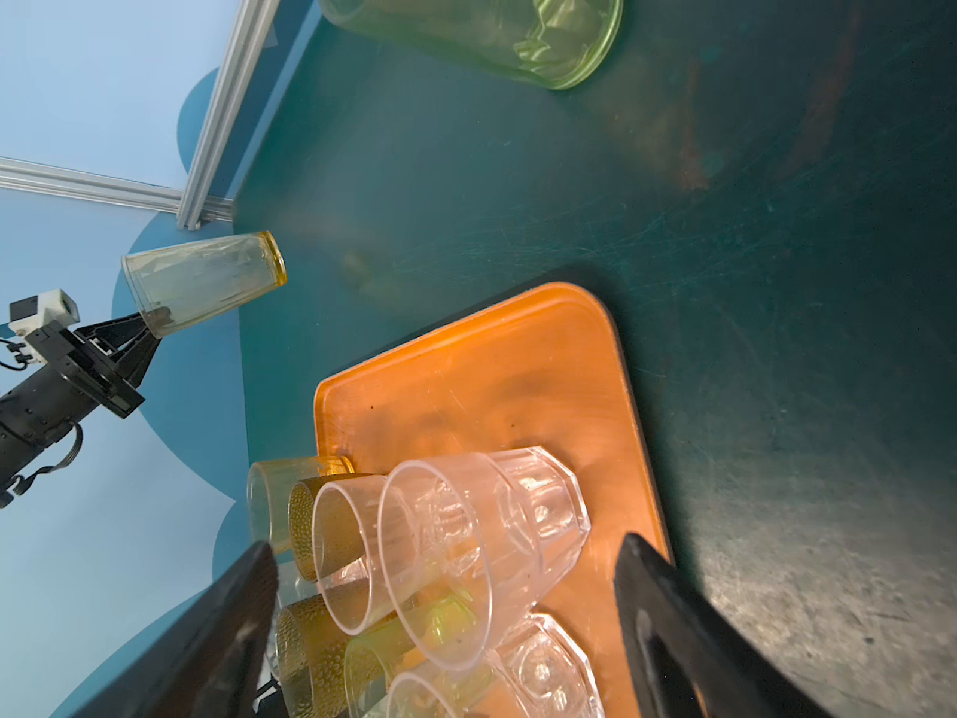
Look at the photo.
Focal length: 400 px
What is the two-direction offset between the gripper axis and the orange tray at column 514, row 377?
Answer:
right by 0.054 m; down by 0.057 m
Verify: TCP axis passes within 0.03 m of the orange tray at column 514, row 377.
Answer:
no
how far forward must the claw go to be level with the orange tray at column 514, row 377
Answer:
0.160 m
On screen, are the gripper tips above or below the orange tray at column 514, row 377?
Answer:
below
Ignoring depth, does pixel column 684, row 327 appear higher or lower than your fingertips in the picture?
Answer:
higher
